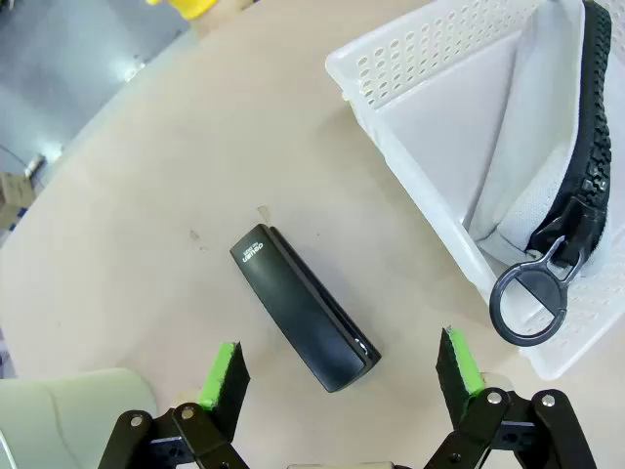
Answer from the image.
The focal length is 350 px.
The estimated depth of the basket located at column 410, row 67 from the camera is 22.4 centimetres.
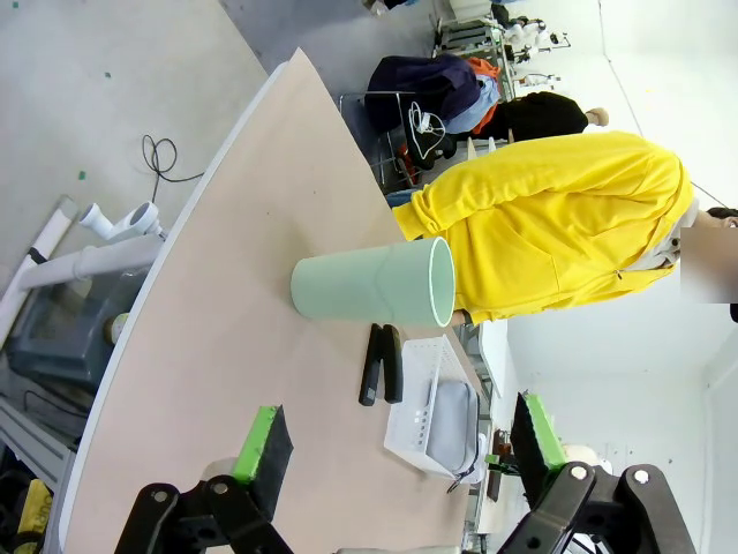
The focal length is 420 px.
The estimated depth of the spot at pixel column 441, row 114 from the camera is 226.8 centimetres.
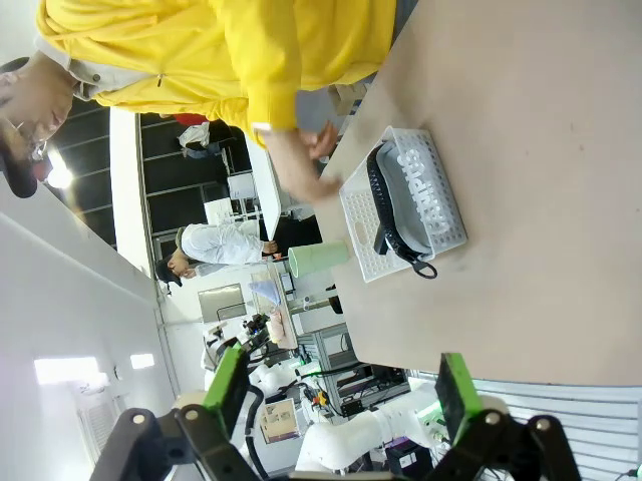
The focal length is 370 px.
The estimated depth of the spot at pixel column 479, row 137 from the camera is 44.1 centimetres.
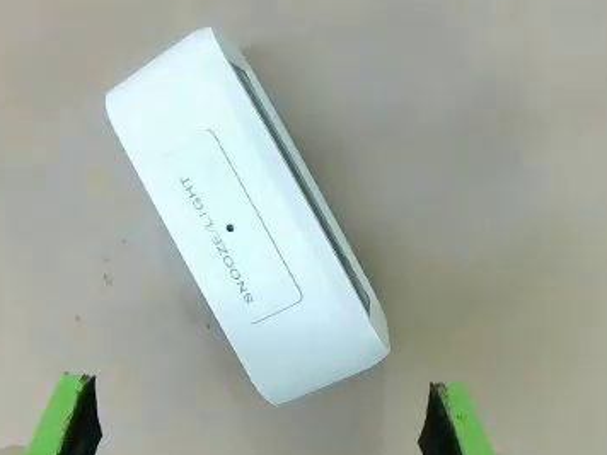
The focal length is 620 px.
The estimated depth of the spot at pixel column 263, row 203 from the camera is 20.4 centimetres.
